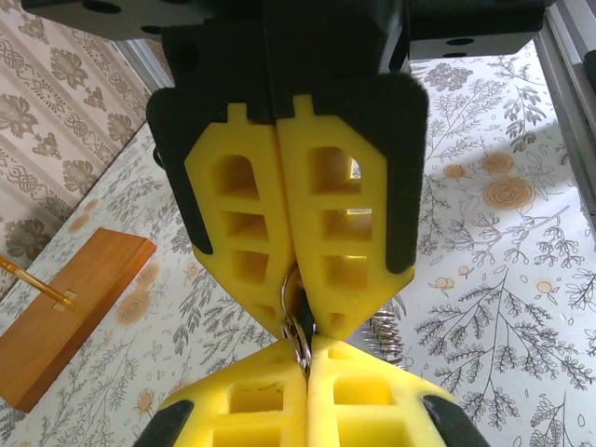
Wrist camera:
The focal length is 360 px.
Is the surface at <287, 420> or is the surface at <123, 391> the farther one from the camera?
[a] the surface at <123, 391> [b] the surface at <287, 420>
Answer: a
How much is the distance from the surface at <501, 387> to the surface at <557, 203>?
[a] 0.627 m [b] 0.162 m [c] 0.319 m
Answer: b
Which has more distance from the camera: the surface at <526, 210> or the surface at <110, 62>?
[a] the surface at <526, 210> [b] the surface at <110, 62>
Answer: b
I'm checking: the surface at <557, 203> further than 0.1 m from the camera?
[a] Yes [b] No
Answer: a
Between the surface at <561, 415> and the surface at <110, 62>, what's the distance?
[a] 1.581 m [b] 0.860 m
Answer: b
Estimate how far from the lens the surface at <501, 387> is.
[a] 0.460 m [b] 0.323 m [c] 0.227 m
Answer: c
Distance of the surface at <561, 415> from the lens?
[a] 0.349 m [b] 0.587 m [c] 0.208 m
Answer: c
